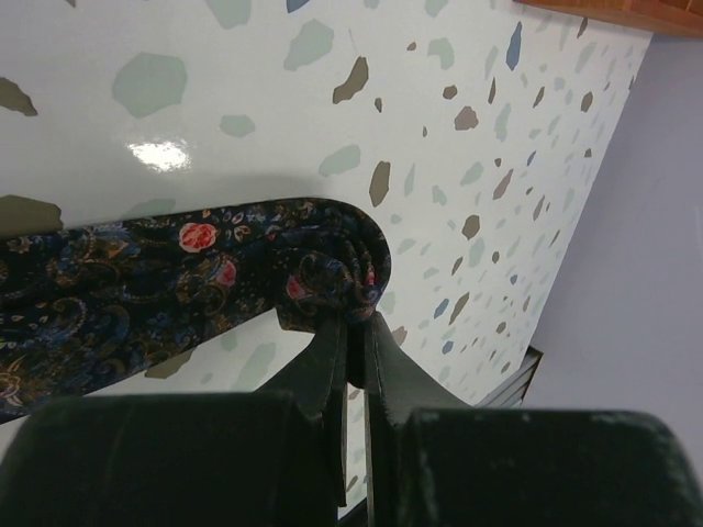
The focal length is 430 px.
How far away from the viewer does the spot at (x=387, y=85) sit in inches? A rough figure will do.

Around 7 inches

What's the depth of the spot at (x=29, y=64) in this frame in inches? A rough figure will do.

Around 4 inches

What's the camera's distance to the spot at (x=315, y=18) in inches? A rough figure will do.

Around 5 inches

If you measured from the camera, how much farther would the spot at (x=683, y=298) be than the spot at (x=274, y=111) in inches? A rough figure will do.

Around 10 inches

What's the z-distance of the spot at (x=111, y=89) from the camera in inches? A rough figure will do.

Around 4 inches

